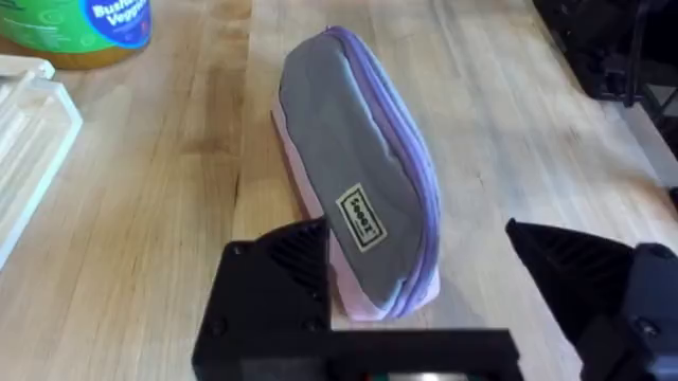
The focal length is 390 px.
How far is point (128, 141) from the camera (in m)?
0.313
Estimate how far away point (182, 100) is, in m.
0.344
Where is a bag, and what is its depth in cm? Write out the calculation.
Pixel: (358, 158)
Opposite edges: (311, 38), (417, 308)
Span in the image = sqrt((417 - 311)^2 + (308 - 38)^2) = 290 px
Actual span ≈ 17.5 cm
Depth = focal length * actual span / span in the image = 390 * 17.5 / 290 = 23.5 cm
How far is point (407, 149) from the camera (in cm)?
20.5
